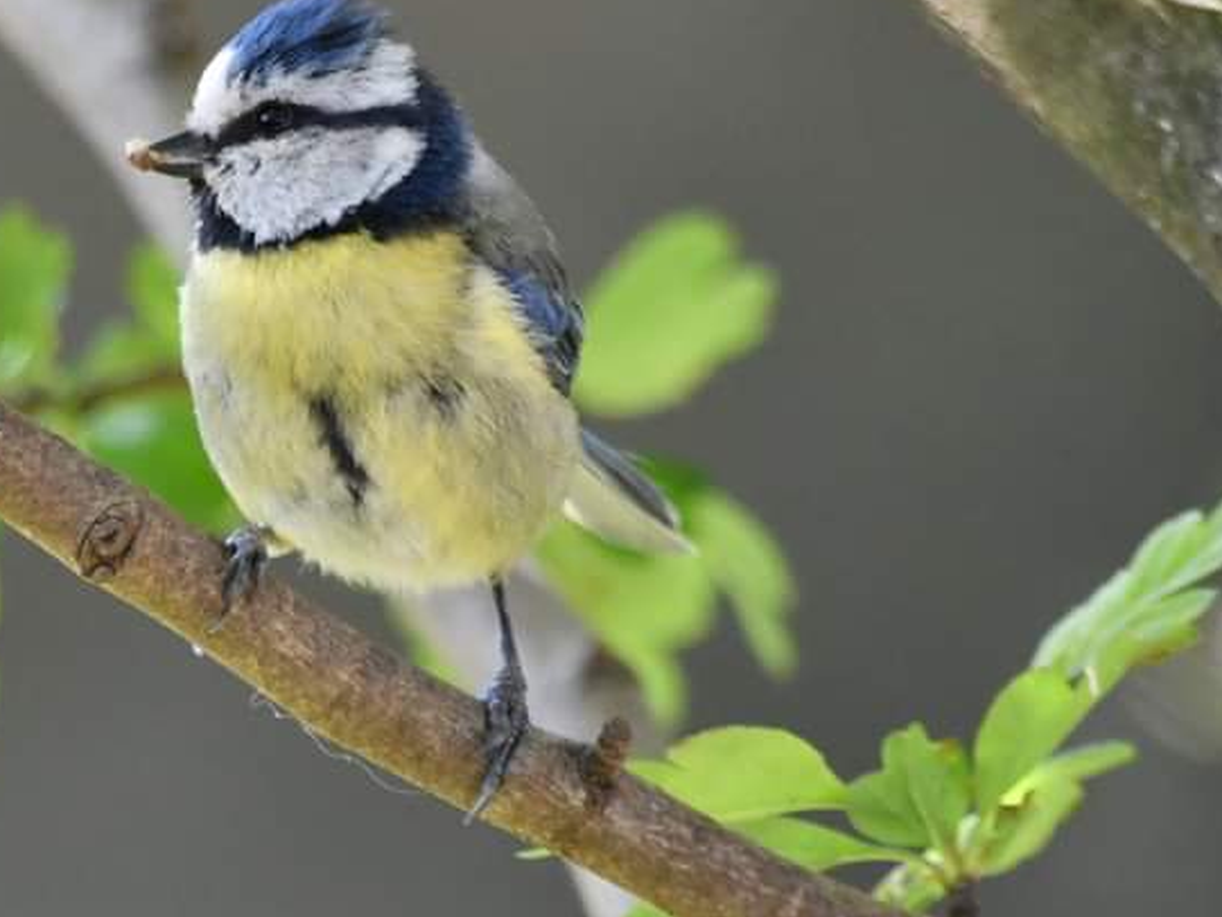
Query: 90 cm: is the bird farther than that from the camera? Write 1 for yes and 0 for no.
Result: 0
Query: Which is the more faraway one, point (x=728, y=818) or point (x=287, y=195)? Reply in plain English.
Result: The farther one is point (x=287, y=195).
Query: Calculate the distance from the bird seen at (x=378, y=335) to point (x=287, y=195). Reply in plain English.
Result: roughly 2.3 cm
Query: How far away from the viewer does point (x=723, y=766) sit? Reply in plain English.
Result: About 41.8 cm from the camera.
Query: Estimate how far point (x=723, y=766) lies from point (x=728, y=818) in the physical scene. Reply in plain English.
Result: I get 0.7 cm.
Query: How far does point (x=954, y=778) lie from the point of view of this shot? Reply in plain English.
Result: Around 42.1 cm.
